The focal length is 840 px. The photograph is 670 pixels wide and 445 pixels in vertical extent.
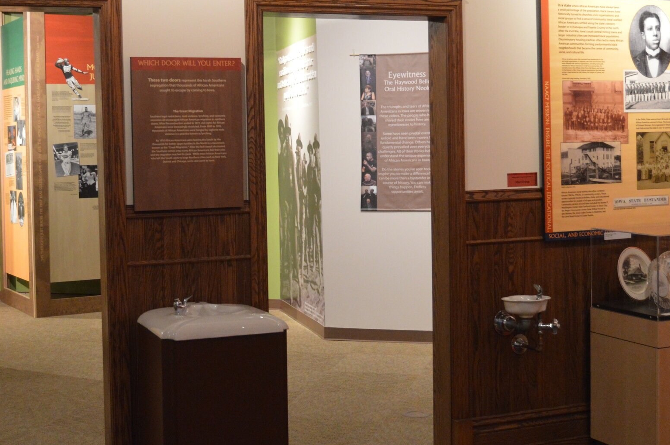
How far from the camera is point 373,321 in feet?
24.1

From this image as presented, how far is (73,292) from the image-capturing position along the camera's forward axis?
864 centimetres

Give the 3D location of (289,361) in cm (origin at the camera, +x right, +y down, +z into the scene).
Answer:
(-36, 110, 669)

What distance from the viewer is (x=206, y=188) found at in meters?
3.78

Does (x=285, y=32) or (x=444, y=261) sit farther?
(x=285, y=32)

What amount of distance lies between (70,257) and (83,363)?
6.92 ft

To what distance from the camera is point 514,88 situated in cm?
446

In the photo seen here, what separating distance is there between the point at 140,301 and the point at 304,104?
426cm

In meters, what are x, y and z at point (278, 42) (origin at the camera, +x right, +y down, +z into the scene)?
(-0.58, -1.86, 8.51)

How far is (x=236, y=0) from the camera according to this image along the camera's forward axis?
3810mm

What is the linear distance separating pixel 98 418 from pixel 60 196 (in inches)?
147

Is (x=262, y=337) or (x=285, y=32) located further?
(x=285, y=32)

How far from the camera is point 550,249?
4.59 meters

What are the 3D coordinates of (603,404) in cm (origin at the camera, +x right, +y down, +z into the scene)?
(139, 95, 457)

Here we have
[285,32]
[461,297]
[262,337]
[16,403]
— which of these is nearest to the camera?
[262,337]

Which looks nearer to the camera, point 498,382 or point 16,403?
point 498,382

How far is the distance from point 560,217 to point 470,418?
1155 millimetres

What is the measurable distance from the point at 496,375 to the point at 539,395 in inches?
11.9

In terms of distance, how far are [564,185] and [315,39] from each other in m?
3.33

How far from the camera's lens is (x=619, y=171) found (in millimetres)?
4696

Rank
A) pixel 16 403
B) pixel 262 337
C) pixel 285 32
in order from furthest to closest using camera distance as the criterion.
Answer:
pixel 285 32
pixel 16 403
pixel 262 337

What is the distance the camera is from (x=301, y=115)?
782 cm

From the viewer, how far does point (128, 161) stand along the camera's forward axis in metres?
3.68
